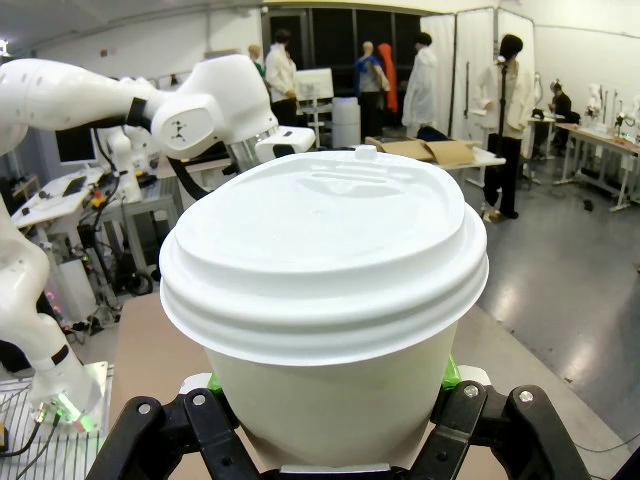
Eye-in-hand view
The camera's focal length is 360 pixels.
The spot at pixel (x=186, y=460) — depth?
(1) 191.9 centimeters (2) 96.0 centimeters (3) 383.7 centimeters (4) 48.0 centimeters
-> 4
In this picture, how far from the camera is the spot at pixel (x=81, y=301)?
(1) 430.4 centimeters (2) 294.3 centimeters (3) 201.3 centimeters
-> 3
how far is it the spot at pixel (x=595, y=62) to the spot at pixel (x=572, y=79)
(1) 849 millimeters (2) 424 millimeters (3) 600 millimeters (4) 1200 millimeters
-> 3
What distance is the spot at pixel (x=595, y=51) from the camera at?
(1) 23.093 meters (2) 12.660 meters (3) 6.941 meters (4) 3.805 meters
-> 4
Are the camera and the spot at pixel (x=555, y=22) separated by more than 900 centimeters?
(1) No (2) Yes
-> 1
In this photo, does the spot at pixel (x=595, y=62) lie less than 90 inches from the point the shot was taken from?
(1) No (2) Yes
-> 1
